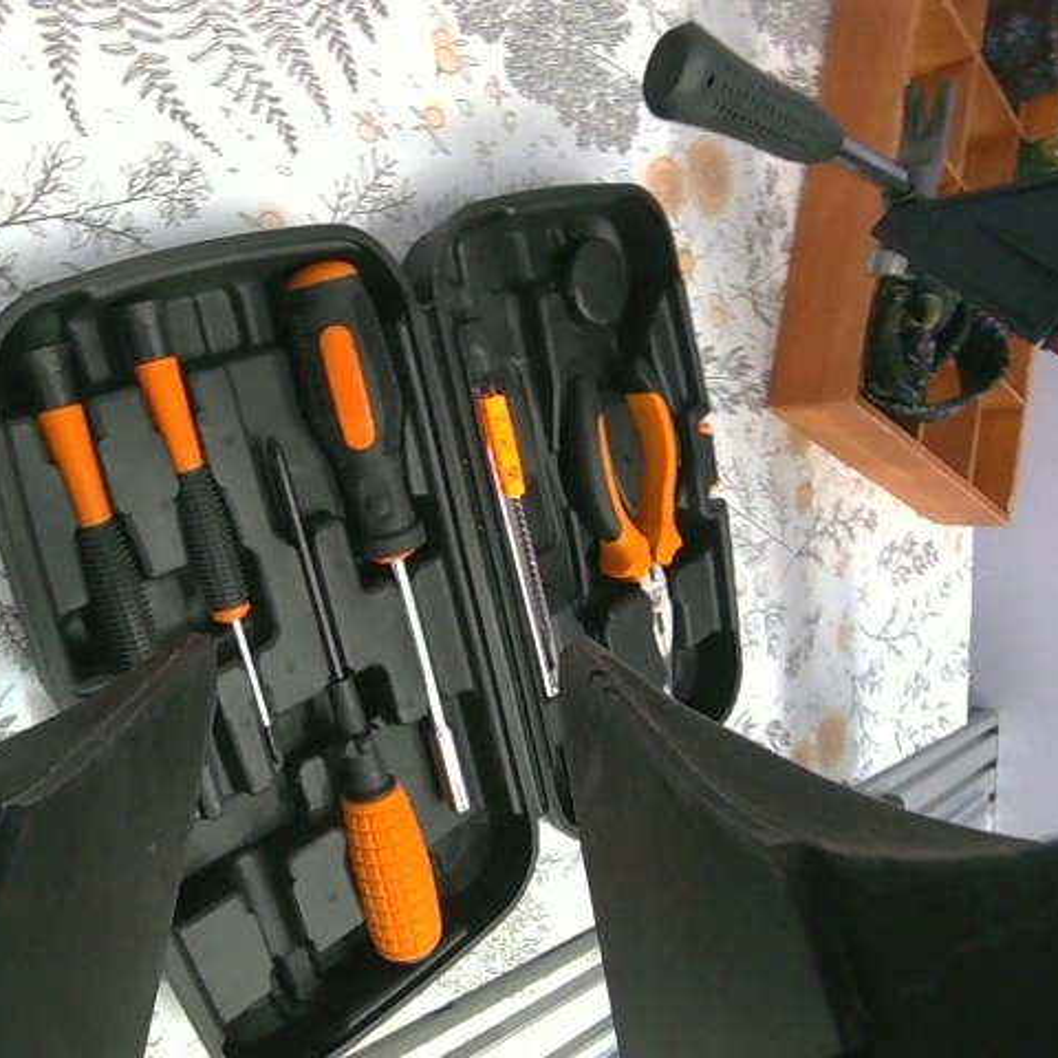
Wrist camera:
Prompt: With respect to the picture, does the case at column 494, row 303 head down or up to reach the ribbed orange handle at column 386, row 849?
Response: down

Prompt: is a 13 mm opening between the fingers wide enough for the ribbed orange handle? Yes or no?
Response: no

